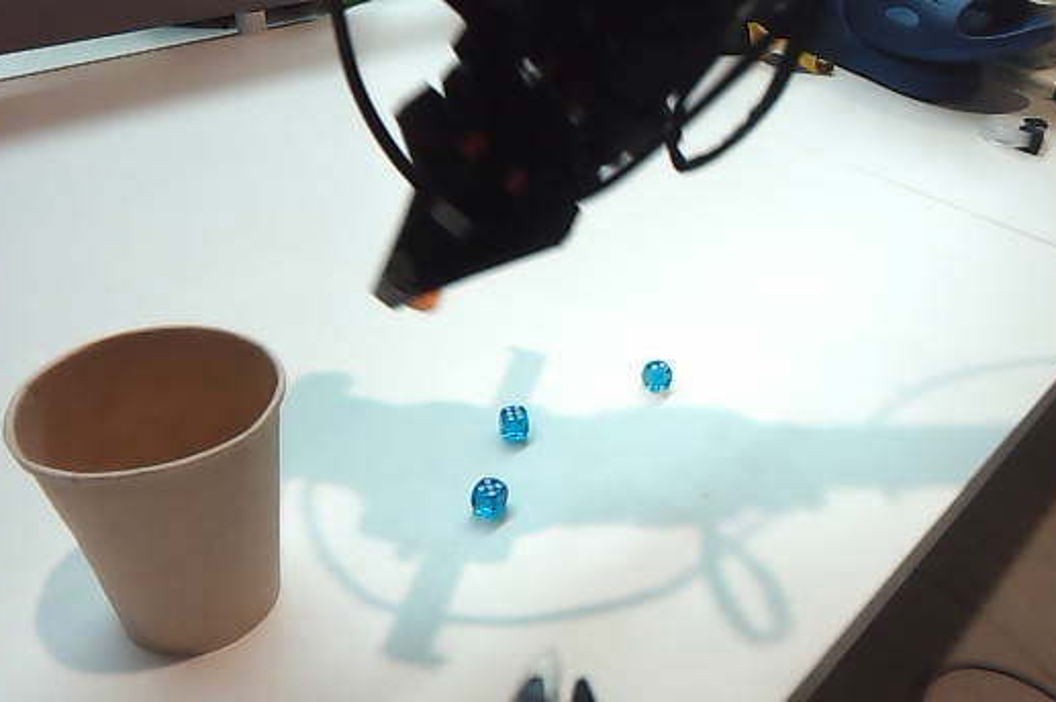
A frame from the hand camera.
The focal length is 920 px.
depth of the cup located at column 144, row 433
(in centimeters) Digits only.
31.6
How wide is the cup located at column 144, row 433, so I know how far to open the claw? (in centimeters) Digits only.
7.0
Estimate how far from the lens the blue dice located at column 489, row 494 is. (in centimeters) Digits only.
37.8
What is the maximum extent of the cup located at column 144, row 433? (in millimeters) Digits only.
104
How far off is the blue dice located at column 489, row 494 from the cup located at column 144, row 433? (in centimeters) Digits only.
12.7
